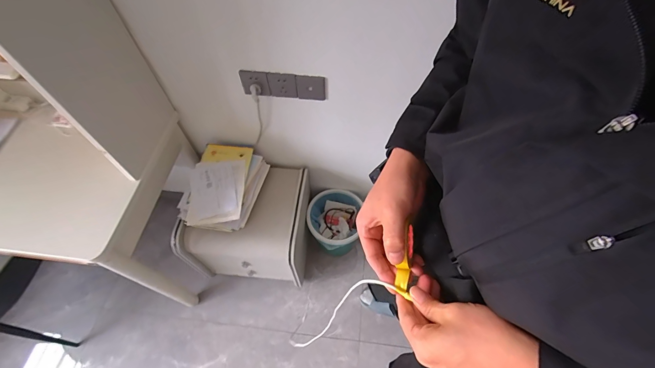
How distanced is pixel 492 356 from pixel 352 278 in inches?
50.50

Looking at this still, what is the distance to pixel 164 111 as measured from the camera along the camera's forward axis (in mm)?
1020

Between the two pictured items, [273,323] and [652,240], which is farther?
[273,323]

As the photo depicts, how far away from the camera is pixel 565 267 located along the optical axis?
191 mm

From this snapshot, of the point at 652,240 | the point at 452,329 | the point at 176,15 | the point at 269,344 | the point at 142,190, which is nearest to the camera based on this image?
the point at 652,240

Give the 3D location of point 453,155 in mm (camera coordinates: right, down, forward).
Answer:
(110, -24, 266)

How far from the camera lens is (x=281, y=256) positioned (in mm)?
1123

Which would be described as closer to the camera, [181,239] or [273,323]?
[181,239]

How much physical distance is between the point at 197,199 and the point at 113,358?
83.5 cm

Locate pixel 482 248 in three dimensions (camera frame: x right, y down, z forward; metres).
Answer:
(0.125, 0.052, 0.246)

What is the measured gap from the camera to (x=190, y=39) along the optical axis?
2.533ft

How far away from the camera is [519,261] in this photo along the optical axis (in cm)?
21.7

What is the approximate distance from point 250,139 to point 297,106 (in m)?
0.257

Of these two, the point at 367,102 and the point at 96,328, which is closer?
the point at 367,102

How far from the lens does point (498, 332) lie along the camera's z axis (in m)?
0.261

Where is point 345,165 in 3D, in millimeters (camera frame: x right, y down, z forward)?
(73, -77, 1239)

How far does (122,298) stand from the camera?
1361 mm

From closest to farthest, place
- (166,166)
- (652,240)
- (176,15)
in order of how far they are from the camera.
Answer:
(652,240)
(176,15)
(166,166)

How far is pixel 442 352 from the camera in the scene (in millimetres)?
279

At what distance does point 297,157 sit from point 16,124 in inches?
35.10

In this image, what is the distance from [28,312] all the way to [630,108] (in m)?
1.953

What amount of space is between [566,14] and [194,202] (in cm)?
103.1

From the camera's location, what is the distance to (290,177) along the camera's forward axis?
1.224m
